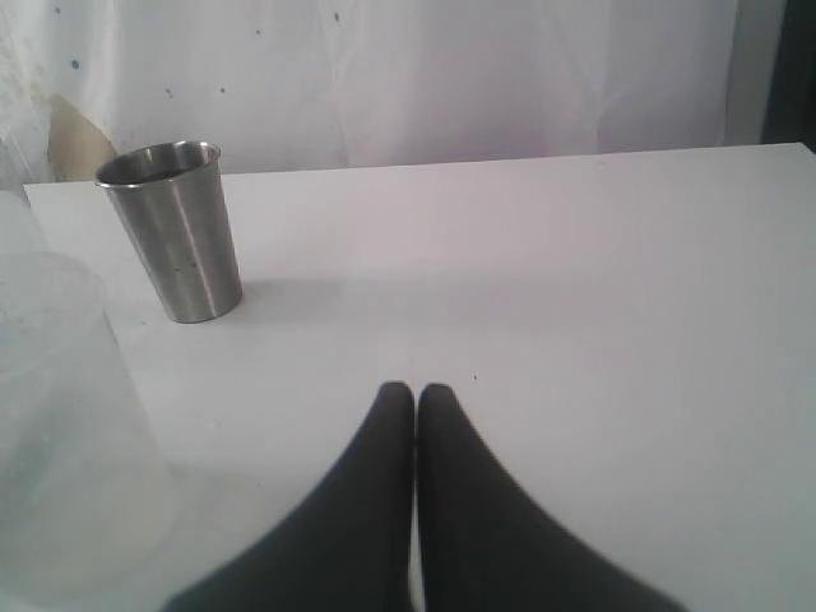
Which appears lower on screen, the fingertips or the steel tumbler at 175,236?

The fingertips.

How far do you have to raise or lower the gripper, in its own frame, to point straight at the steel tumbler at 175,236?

Down 0.039m.

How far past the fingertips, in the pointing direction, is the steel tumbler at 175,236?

0.284m.

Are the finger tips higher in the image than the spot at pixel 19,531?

Yes.

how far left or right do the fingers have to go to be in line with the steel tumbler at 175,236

Left 0.145m.

